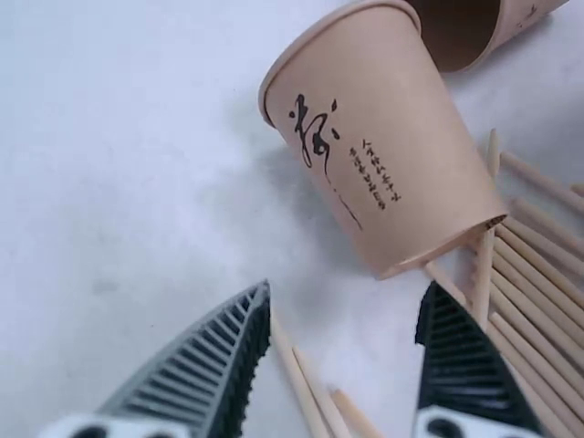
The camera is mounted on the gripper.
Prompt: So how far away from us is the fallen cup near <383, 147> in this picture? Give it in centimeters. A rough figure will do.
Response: 13cm

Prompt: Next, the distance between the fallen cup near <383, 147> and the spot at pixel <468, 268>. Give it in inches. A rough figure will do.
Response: 3in

